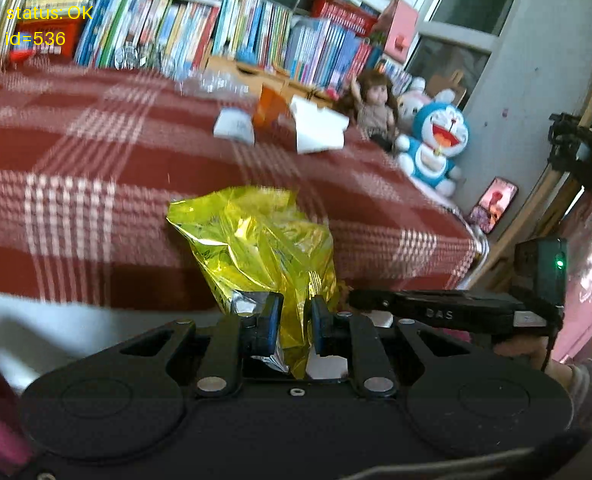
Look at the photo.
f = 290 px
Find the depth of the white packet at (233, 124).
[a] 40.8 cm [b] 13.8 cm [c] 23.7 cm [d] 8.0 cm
[a]
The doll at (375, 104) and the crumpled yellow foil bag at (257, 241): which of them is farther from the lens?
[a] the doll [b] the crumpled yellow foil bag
[a]
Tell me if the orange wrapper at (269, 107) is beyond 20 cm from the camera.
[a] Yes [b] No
[a]
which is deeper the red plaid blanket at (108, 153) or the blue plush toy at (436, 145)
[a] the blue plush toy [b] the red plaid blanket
[a]
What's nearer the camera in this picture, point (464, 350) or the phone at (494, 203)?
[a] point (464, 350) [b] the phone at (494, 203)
[a]
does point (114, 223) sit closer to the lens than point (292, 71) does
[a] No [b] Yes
[b]
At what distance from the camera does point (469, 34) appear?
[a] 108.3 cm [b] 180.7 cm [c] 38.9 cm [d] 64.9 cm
[d]
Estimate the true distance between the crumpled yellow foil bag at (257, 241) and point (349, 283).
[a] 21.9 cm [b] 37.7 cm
[a]
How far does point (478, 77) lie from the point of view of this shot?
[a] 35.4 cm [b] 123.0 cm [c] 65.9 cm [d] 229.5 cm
[c]
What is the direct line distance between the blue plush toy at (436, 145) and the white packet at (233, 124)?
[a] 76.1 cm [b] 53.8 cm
[b]
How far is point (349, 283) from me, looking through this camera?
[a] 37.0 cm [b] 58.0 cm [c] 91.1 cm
[a]
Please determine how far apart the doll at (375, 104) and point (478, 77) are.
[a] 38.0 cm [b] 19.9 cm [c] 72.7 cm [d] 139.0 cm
[a]
